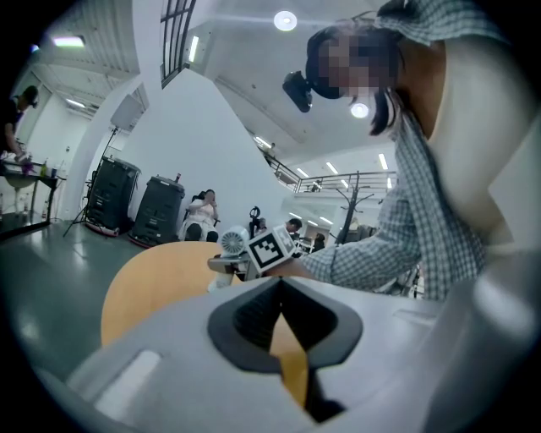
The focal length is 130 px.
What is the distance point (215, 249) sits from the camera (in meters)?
0.616

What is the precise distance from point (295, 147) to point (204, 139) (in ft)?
16.970

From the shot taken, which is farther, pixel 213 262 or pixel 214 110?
pixel 214 110

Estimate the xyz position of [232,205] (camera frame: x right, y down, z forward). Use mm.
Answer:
(-891, -205, 2650)

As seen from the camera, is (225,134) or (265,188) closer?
(225,134)

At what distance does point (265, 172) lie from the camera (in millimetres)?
3028

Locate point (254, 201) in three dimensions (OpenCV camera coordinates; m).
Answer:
(-0.476, -0.323, 2.938)

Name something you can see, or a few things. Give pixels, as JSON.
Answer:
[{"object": "fan", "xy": [234, 240]}]

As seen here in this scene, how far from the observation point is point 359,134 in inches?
143.25

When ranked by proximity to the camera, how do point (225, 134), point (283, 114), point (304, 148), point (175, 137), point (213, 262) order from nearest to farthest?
point (213, 262)
point (175, 137)
point (225, 134)
point (283, 114)
point (304, 148)

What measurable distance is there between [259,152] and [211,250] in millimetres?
2844

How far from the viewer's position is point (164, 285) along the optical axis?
0.739 ft

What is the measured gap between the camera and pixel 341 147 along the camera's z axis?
4.231 meters

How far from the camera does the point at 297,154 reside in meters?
6.070

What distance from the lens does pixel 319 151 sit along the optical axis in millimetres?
5031

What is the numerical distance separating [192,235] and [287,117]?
18.827ft

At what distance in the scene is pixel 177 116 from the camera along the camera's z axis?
169.8 centimetres

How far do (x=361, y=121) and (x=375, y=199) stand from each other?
306.3 centimetres
